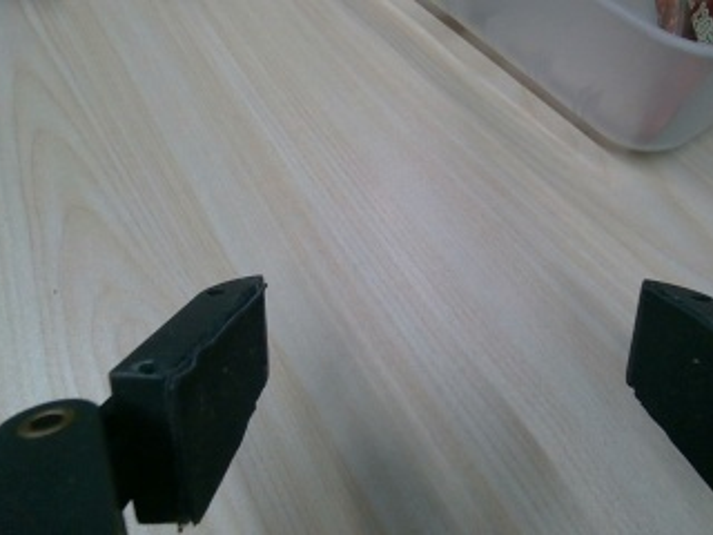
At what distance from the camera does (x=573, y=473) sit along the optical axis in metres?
0.119

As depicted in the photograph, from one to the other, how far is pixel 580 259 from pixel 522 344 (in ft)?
0.123

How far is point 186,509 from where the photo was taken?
0.068 metres

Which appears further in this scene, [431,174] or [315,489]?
[431,174]

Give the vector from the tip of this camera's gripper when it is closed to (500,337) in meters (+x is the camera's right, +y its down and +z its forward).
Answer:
(0.023, 0.014, 0.028)

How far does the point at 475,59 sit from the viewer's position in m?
0.206

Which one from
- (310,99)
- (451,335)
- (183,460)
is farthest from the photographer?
(310,99)

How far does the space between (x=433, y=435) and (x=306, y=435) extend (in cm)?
3.3

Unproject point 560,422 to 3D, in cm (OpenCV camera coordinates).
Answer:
(5.5, 4.2, 12.5)

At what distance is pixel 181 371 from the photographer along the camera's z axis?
6.5 centimetres

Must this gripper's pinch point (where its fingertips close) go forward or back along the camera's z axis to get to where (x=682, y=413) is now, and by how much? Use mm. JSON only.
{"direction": "back", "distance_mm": 35}

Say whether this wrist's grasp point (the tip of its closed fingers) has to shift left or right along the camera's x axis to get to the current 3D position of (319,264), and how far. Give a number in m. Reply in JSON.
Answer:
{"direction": "left", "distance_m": 0.030}

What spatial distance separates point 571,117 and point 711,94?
0.161 feet

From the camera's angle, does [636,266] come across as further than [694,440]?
Yes

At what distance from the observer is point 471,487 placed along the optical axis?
0.119 m

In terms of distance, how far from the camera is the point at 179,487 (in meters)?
0.066

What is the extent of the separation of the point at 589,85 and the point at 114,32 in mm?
203

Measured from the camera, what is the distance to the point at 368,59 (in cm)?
20.9

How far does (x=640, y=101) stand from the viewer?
15.0 centimetres

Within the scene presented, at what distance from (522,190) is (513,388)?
7.3 cm

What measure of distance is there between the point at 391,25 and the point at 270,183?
0.104 m

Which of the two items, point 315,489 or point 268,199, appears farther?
point 268,199

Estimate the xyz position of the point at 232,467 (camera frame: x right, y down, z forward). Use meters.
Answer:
(-0.031, 0.050, 0.125)

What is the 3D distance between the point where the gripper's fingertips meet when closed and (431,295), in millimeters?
37

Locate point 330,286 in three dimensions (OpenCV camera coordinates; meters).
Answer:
(-0.007, 0.006, 0.151)

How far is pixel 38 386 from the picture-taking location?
0.460ft

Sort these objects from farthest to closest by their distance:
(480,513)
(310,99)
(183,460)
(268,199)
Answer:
(310,99) → (268,199) → (480,513) → (183,460)
